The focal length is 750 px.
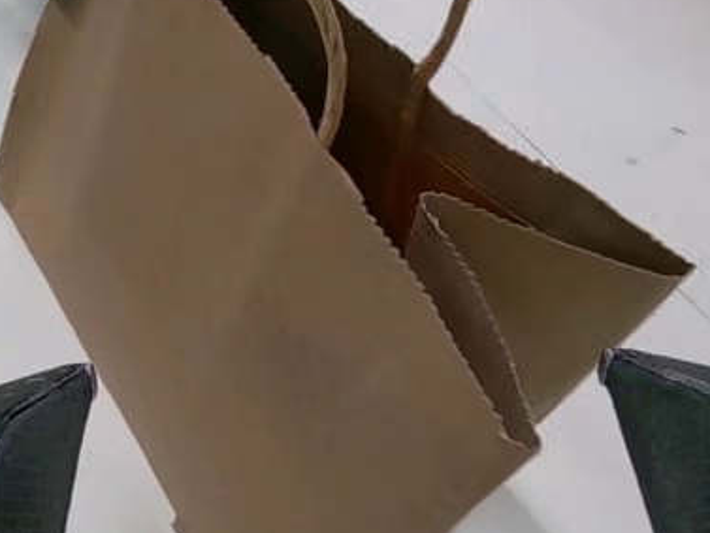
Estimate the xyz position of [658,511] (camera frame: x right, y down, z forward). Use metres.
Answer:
(0.037, 0.030, 0.092)

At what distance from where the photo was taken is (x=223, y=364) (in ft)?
0.597

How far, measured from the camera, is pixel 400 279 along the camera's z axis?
13.0 centimetres

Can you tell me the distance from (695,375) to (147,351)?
16.1 centimetres

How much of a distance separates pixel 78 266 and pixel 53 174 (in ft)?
0.109

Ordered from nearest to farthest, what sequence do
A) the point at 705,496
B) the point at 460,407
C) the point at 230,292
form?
the point at 705,496 < the point at 460,407 < the point at 230,292

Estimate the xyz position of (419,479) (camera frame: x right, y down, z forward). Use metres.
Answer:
(0.011, 0.038, 0.133)

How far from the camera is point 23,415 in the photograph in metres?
0.076

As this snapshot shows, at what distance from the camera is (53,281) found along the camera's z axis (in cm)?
26.0

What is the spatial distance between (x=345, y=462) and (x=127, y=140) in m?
0.112

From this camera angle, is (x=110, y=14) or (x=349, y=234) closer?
(x=349, y=234)

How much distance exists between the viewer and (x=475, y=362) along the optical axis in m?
0.126

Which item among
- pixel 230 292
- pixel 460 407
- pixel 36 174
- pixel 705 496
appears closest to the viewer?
pixel 705 496

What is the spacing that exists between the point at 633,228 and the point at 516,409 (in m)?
0.038

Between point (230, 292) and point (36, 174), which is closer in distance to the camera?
point (230, 292)

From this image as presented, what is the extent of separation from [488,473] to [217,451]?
92mm

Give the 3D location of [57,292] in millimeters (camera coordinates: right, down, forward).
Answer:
(-108, 9, 260)

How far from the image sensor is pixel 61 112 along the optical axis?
238 millimetres

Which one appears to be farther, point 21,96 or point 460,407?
point 21,96

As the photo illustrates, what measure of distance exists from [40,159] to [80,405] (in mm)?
184

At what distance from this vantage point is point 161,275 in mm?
200

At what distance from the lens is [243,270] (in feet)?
0.548

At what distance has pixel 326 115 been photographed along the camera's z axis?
5.74 inches
